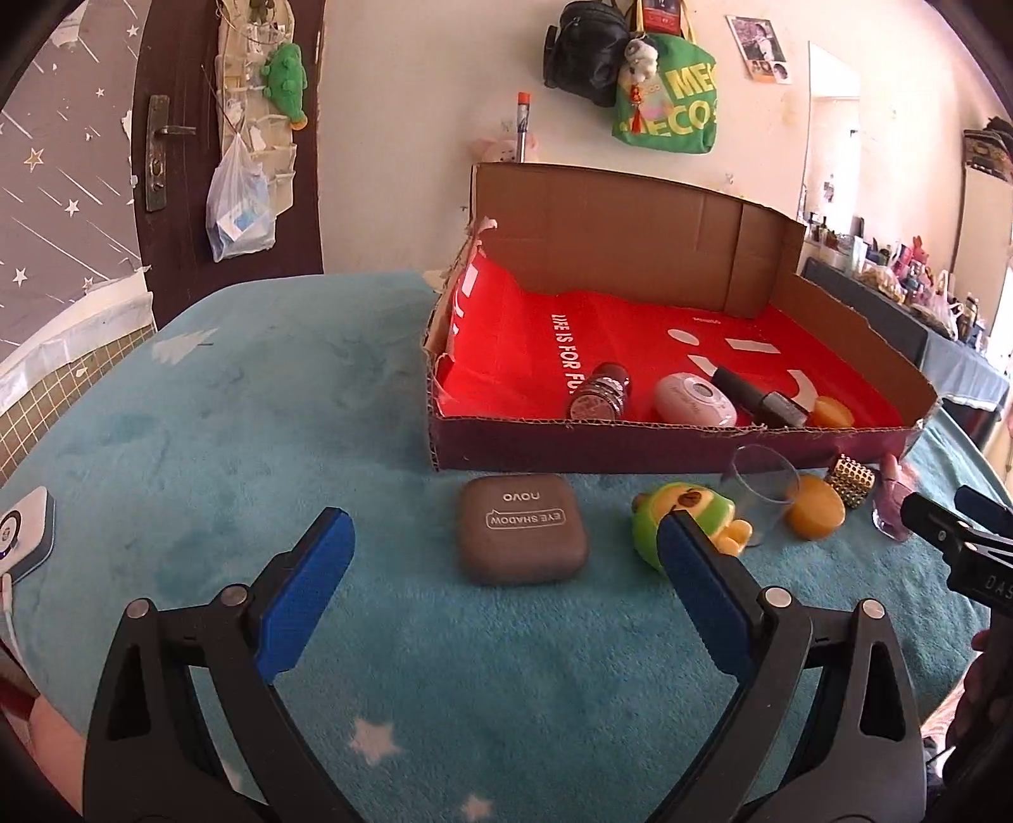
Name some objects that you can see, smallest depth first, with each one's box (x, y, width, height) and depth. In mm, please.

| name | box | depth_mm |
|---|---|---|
| green avocado toy | [632, 482, 121, 92] | 126 |
| brown eye shadow case | [458, 474, 130, 111] | 137 |
| orange round object | [786, 474, 60, 66] | 143 |
| clear glass cup | [718, 444, 81, 102] | 156 |
| pink round container | [654, 372, 84, 55] | 200 |
| orange round object | [807, 396, 48, 33] | 210 |
| cardboard box | [424, 163, 514, 310] | 355 |
| green tote bag | [612, 6, 105, 148] | 779 |

